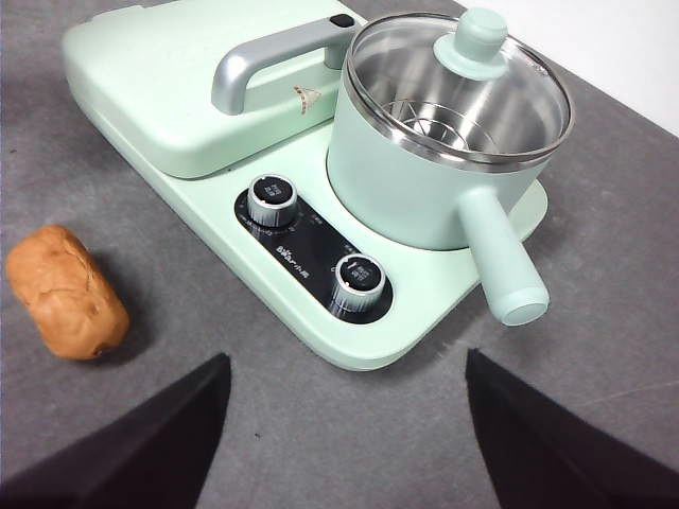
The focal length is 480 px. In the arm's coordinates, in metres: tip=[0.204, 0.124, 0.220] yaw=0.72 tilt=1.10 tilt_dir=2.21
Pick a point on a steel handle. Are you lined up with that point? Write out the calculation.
Steel handle: at (274, 58)
Going straight down, the gripper lands: below the picture
Error right in the picture ≈ -0.047 m
Error up in the picture ≈ 0.267 m
Picture right, in the arm's axes = (cos(yaw), sin(yaw)) = (cos(0.72), sin(0.72)) = (0.752, 0.659)
Picture up, in the arm's axes = (-sin(yaw), cos(yaw)) = (-0.659, 0.752)
Move = error right × picture right + error up × picture up = -0.047 × (0.752, 0.659) + 0.267 × (-0.659, 0.752) = (-0.211, 0.170) m
Goal = tip + move = (0.204, 0.124) + (-0.211, 0.170) = (-0.007, 0.294) m
Length of the move = √((-0.211)² + 0.170²) = 0.271 m
Lined up (within 0.02 m)? 0.271 ≥ 0.02, so no
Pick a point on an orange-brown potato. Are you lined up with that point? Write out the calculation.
Orange-brown potato: at (67, 292)
Going straight down, the gripper lands: below the picture
Error right in the picture ≈ -0.148 m
Error up in the picture ≈ 0.112 m
Picture right, in the arm's axes = (cos(yaw), sin(yaw)) = (cos(0.72), sin(0.72)) = (0.752, 0.659)
Picture up, in the arm's axes = (-sin(yaw), cos(yaw)) = (-0.659, 0.752)
Move = error right × picture right + error up × picture up = -0.148 × (0.752, 0.659) + 0.112 × (-0.659, 0.752) = (-0.185, -0.013) m
Goal = tip + move = (0.204, 0.124) + (-0.185, -0.013) = (0.019, 0.111) m
Length of the move = √((-0.185)² + (-0.013)²) = 0.185 m
Lined up (within 0.02 m)? 0.185 ≥ 0.02, so no
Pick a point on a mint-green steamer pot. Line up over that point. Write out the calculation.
Mint-green steamer pot: at (423, 183)
Going straight down, the gripper lands: below the picture
Error right in the picture ≈ 0.058 m
Error up in the picture ≈ 0.171 m
Picture right, in the arm's axes = (cos(yaw), sin(yaw)) = (cos(0.72), sin(0.72)) = (0.752, 0.659)
Picture up, in the arm's axes = (-sin(yaw), cos(yaw)) = (-0.659, 0.752)
Move = error right × picture right + error up × picture up = 0.058 × (0.752, 0.659) + 0.171 × (-0.659, 0.752) = (-0.069, 0.167) m
Goal = tip + move = (0.204, 0.124) + (-0.069, 0.167) = (0.135, 0.291) m
Length of the move = √((-0.069)² + 0.167²) = 0.181 m
Lined up before moving (within 0.02 m)? 0.181 ≥ 0.02, so no
